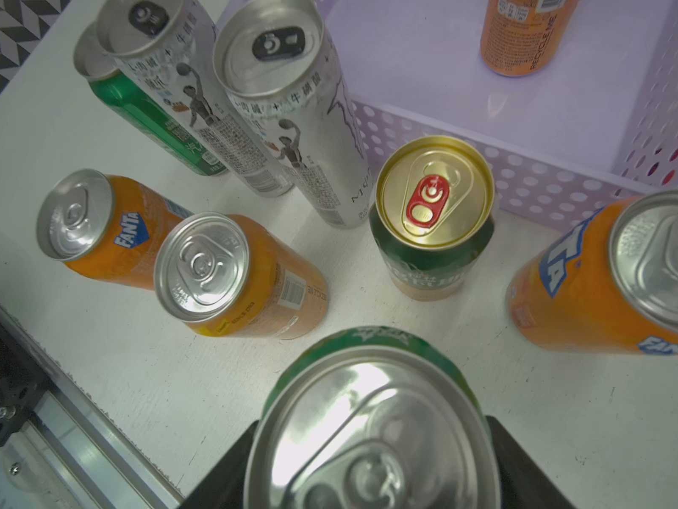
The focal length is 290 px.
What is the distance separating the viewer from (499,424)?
80 millimetres

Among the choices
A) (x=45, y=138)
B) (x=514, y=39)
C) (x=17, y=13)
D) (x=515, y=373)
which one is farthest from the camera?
(x=17, y=13)

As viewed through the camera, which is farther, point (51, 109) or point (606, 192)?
point (51, 109)

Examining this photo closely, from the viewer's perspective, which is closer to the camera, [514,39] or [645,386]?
[645,386]

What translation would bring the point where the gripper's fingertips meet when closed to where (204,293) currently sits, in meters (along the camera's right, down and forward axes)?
(-0.073, -0.036, 0.051)

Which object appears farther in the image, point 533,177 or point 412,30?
point 412,30

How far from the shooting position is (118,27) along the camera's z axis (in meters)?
0.163

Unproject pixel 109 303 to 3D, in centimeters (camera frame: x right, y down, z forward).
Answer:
(-23.1, 4.7, 30.0)

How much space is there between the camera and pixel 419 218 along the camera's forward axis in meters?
0.131

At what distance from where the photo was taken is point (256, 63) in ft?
0.451

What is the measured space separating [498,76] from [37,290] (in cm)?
51.3

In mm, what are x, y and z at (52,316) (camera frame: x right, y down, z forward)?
(-296, 61, 313)

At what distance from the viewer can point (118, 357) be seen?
282mm

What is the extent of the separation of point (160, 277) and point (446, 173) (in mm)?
150

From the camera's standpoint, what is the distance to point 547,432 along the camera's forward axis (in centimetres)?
18.5

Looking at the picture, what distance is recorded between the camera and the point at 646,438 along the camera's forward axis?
0.562 ft

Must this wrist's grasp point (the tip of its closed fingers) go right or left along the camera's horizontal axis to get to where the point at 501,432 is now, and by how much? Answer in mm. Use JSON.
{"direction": "right", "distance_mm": 39}

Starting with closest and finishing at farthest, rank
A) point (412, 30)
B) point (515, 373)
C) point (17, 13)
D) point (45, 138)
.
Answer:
point (515, 373) → point (412, 30) → point (45, 138) → point (17, 13)

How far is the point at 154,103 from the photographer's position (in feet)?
0.730

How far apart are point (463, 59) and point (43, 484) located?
534 mm

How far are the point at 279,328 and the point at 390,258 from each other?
0.297ft

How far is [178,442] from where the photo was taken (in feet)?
0.807

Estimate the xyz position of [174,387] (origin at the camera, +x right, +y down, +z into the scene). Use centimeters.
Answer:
(-14.6, 11.2, 26.0)

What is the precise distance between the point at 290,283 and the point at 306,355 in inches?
3.99

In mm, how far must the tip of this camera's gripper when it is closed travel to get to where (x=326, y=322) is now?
149

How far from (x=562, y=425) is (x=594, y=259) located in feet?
0.461

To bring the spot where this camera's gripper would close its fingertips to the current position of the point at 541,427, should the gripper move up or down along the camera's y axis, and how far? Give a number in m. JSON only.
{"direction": "down", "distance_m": 0.059}
